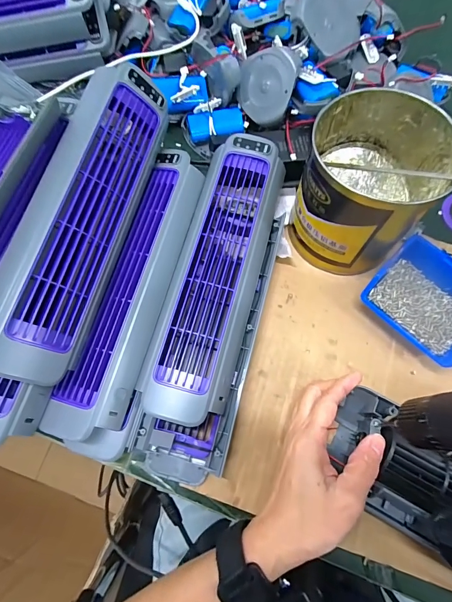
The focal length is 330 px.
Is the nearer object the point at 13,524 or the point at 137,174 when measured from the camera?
the point at 137,174

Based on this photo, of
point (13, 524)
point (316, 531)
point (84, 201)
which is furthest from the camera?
point (13, 524)

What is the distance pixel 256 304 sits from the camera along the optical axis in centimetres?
34.1

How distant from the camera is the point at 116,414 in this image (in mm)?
290

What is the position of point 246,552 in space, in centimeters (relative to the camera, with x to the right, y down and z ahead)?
(1.5, 18.1, 23.9)

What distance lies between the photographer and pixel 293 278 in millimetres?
366

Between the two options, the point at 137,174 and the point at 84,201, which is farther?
the point at 137,174

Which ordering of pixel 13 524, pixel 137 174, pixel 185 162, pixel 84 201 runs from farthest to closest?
pixel 13 524 → pixel 185 162 → pixel 137 174 → pixel 84 201

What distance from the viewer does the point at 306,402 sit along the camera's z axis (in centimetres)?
29.2

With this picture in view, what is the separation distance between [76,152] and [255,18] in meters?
0.284

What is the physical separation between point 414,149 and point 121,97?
283 millimetres

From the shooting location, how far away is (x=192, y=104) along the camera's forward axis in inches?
16.29

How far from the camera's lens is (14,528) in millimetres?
676

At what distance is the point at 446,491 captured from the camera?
9.95 inches

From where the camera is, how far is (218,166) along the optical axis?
35.4cm

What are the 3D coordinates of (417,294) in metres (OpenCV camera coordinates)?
(0.201, -0.006, 0.349)

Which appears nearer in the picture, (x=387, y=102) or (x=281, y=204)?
(x=387, y=102)

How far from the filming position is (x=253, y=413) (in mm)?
327

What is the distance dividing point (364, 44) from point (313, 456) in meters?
0.483

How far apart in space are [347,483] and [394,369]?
14.5cm

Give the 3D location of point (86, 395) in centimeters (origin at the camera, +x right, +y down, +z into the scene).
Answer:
(-11.9, 8.0, 28.3)

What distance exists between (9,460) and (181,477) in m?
0.838

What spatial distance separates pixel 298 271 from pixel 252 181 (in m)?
0.109
